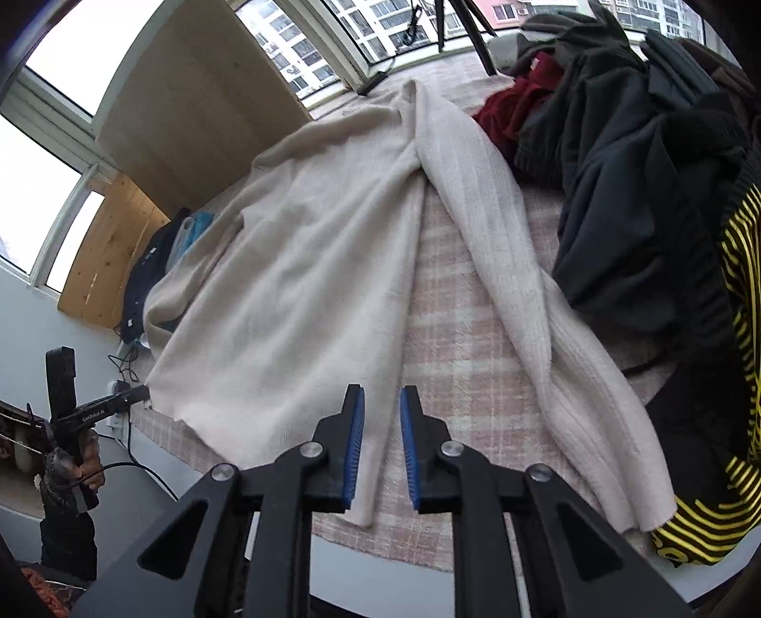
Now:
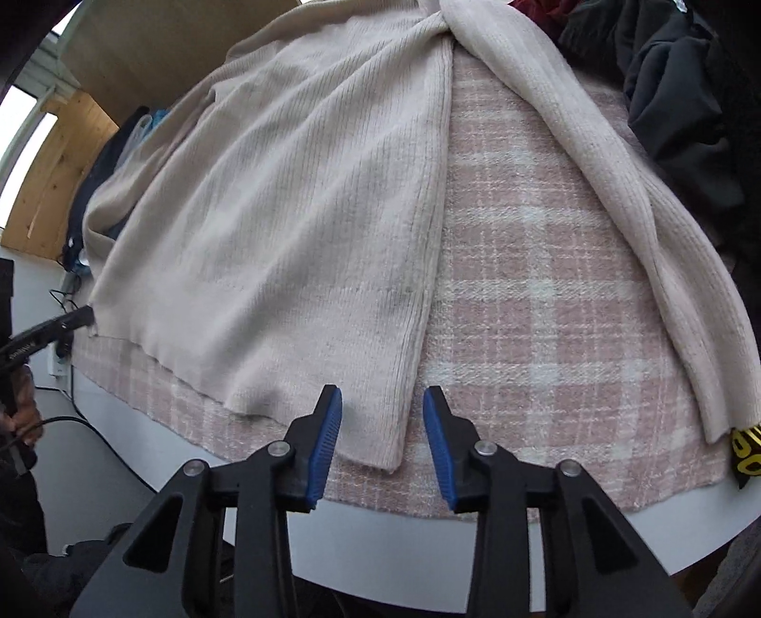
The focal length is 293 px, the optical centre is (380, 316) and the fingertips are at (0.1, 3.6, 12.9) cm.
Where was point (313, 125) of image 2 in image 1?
[317, 281]
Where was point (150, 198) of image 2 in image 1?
[196, 313]
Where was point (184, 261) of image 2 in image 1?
[229, 372]
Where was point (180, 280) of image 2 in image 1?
[226, 386]
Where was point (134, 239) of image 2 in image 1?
[184, 344]
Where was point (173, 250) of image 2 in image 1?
[219, 360]
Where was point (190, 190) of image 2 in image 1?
[233, 315]
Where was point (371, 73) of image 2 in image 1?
[359, 231]
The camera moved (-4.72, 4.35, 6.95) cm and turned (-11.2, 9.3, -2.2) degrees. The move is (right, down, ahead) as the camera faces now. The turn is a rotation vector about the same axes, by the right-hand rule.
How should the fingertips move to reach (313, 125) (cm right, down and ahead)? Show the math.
Same point in image 1: (317, 281)
Lens distortion: too large to triangulate
Depth by eye: about 15.3 cm
Right of the camera: about -4.2 cm
Down from the camera: about -12.1 cm
From the fingertips = (right, down, depth) - fingertips = (-4.2, -12.1, 15.3) - (0.1, 3.6, 12.9) = (-4.3, -15.7, 2.4) cm
Between the fingers? no
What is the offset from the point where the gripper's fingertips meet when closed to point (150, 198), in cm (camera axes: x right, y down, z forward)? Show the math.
Same point in image 1: (196, 313)
Lens distortion: too large to triangulate
Depth by eye: about 19.1 cm
Right of the camera: about -21.3 cm
Down from the camera: about -10.9 cm
From the fingertips = (right, down, depth) - fingertips = (-21.3, -10.9, 19.1) - (0.1, 3.6, 12.9) = (-21.4, -14.5, 6.2) cm
Between the fingers? no
